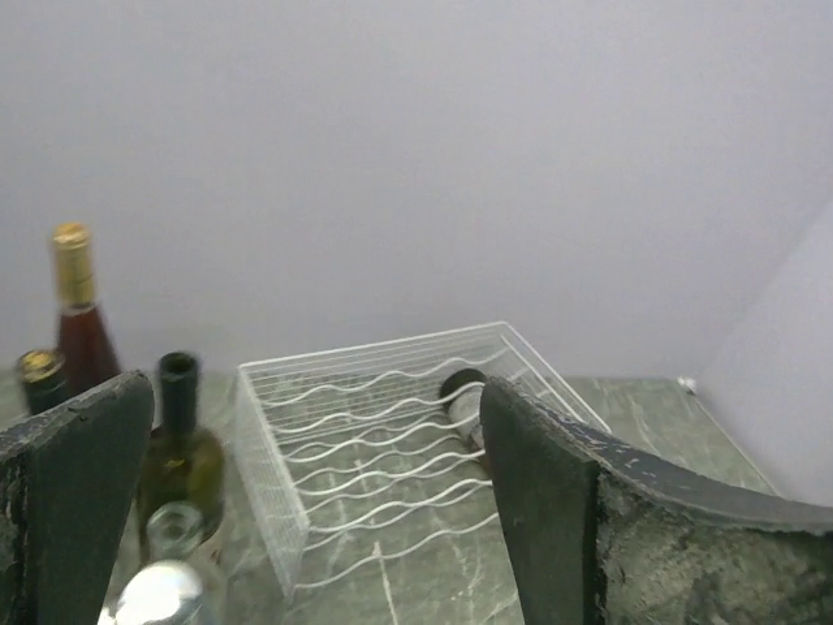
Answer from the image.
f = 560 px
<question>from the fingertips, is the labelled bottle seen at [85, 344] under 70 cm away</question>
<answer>yes</answer>
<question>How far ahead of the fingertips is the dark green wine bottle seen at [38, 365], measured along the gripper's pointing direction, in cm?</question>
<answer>approximately 13.2 cm</answer>
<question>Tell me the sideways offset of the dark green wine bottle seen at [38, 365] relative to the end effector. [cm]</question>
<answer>20.0 cm left</answer>
